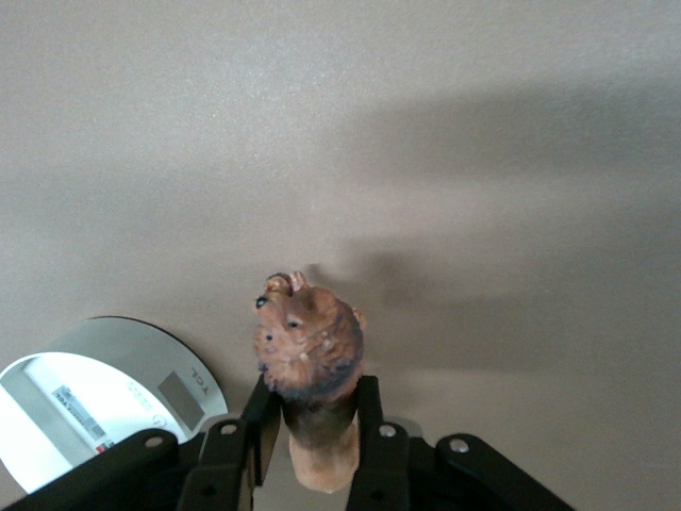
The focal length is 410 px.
how far the lion statue at pixel (x=310, y=350) from the counter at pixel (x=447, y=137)
No need to be exact.
Answer:
It's about 10cm.
The counter vs the lion statue, which is nearer the lens?
Answer:
The lion statue is closest.
Let me know whether the lion statue exceeds 1cm in width.
Answer:
Yes
